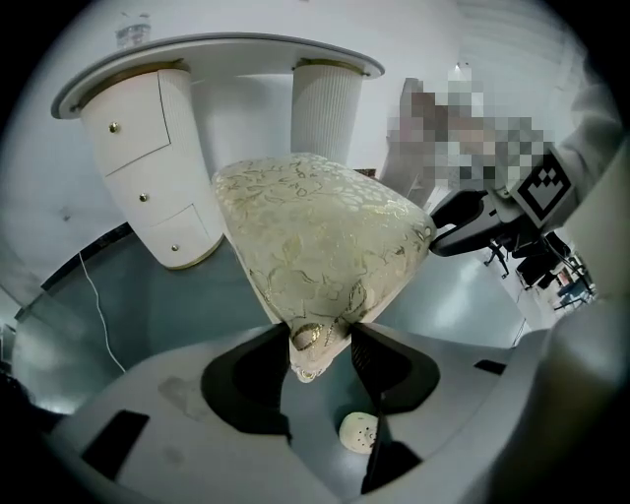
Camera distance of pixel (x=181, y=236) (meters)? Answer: About 0.427 meters from the camera.
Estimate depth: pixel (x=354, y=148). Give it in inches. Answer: Looks like 44.9 inches.
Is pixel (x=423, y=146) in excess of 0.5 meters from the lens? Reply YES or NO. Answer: YES.
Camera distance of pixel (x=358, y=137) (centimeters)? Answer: Roughly 106.7 centimeters from the viewpoint.
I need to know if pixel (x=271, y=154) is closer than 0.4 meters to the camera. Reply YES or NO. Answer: NO.
